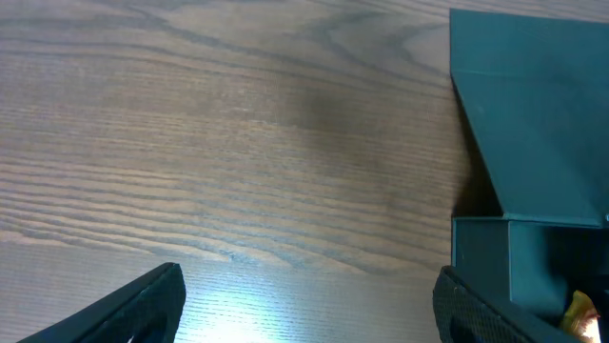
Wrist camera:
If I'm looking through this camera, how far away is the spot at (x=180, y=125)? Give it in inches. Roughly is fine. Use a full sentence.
In this image, the depth of the spot at (x=180, y=125) is roughly 13in.
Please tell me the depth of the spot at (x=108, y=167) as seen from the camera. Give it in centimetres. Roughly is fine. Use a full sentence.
The spot at (x=108, y=167) lies at roughly 31cm from the camera.
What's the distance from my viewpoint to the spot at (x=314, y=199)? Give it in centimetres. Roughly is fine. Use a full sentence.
The depth of the spot at (x=314, y=199) is 32cm.
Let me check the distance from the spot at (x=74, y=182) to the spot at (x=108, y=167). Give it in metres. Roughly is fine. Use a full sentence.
Between the spot at (x=74, y=182) and the spot at (x=108, y=167), the distance is 0.04m.
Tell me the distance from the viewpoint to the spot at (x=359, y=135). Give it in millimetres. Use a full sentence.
Seen from the camera, the spot at (x=359, y=135) lies at a depth of 331mm.
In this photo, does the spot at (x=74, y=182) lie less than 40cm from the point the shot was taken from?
Yes.
